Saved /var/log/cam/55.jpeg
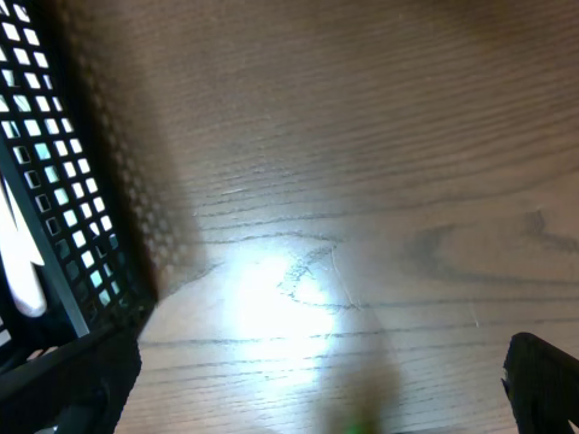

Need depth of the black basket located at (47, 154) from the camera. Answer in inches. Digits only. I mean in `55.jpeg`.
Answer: 8.2
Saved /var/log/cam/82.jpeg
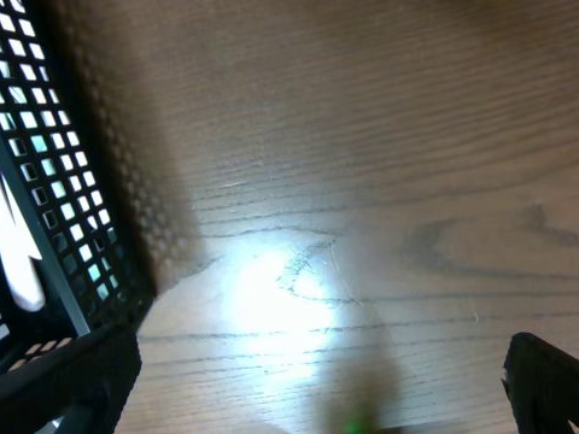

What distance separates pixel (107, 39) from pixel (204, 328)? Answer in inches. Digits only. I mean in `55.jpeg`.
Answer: 7.9
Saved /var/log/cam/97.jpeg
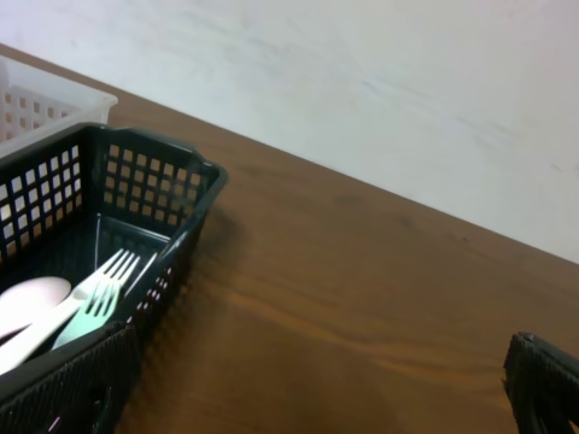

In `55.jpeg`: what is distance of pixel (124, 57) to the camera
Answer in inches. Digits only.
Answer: 9.6
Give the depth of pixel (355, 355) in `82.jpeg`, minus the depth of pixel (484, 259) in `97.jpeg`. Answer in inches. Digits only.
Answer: -9.3
